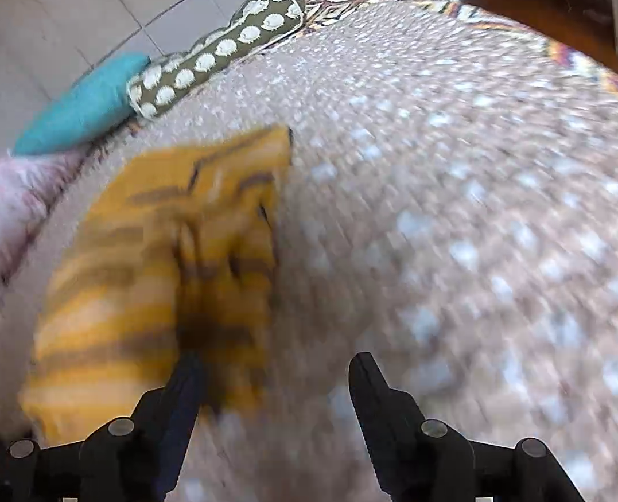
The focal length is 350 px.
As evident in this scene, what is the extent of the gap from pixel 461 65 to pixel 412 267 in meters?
0.216

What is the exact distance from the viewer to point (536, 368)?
0.110 m

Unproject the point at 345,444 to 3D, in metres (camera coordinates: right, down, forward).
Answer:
(0.016, 0.077, 0.126)

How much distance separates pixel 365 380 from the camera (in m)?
0.096

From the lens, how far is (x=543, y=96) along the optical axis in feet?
0.635

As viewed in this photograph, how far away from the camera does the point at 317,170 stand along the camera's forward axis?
0.839ft

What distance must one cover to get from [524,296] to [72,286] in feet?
0.779

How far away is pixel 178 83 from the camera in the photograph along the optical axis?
622mm

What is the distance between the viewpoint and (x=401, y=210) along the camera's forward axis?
7.51 inches

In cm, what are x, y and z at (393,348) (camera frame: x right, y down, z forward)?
(3.7, 4.1, 14.4)

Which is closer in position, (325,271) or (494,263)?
(494,263)

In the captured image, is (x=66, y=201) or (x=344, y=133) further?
(x=66, y=201)

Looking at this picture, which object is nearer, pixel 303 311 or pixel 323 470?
pixel 323 470

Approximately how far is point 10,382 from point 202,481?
0.346 meters

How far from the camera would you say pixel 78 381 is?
149 millimetres

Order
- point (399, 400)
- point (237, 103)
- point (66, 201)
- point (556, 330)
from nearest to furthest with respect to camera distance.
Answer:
point (399, 400), point (556, 330), point (237, 103), point (66, 201)

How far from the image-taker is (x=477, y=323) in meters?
0.133

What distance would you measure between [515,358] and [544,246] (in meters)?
0.056

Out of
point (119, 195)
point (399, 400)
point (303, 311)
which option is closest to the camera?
point (399, 400)

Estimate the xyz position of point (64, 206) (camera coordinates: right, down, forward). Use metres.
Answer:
(-0.508, -0.101, 0.608)

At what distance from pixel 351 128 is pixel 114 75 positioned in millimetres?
666

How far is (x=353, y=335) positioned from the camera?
157mm

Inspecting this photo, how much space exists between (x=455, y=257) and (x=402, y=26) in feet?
1.263
